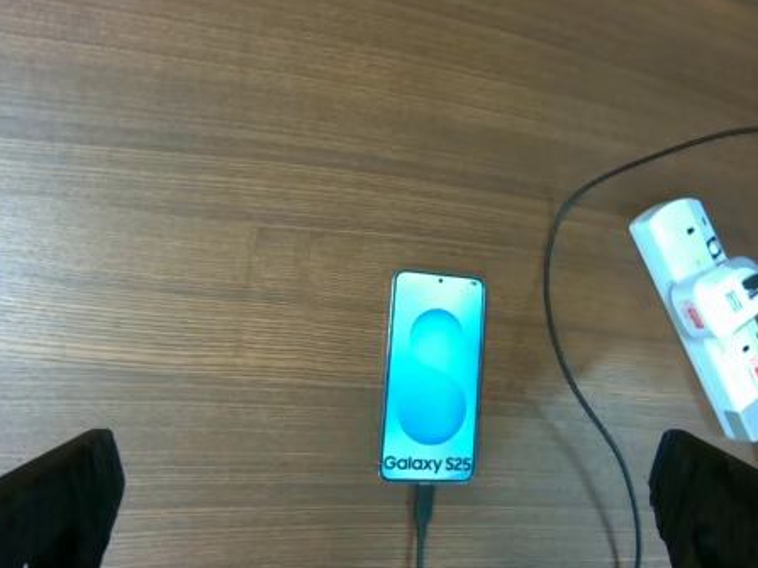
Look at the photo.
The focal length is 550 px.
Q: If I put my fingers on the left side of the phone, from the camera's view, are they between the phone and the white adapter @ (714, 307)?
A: no
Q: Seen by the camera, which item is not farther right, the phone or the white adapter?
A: the phone
